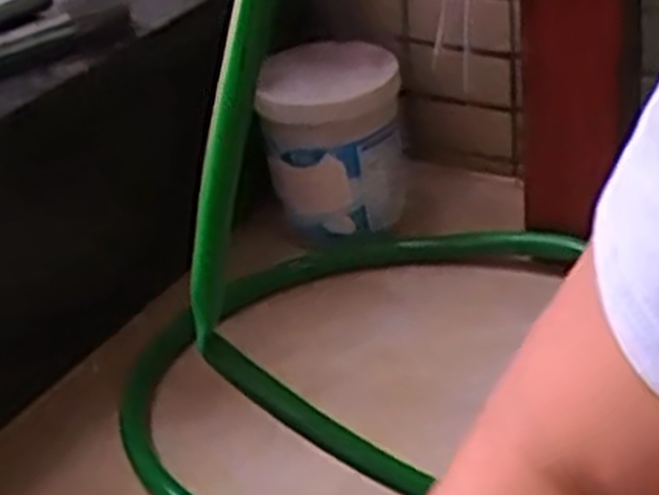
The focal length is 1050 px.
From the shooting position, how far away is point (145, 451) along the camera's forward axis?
0.676 metres

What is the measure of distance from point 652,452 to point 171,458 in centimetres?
46.1

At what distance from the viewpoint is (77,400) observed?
2.531 ft

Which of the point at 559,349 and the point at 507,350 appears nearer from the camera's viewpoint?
the point at 559,349

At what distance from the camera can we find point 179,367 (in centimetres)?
76.4

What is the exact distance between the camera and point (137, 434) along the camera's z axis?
682mm

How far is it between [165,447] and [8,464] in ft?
0.376

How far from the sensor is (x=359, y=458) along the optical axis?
0.584 meters

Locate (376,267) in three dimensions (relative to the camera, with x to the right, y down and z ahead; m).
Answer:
(0.038, 0.016, 0.852)

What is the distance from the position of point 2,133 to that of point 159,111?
13.8 cm

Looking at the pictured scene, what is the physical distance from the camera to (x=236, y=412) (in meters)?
0.724

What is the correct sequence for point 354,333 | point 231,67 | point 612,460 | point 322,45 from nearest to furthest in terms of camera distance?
point 612,460, point 231,67, point 354,333, point 322,45

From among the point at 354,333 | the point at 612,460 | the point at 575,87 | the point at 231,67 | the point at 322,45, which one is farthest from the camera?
the point at 322,45

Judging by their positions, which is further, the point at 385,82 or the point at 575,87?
the point at 385,82

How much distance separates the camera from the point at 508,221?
921 mm

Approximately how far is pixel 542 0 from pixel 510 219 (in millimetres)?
284

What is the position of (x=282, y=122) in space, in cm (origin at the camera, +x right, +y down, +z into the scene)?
(-3.7, -9.8, 83.9)

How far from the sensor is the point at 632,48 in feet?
2.276

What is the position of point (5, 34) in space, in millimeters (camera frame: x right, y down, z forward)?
(-231, -152, 777)

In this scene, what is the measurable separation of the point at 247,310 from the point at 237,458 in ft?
0.527

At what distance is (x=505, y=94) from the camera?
88.7 centimetres

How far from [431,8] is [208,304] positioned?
0.418m

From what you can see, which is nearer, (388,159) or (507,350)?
(507,350)
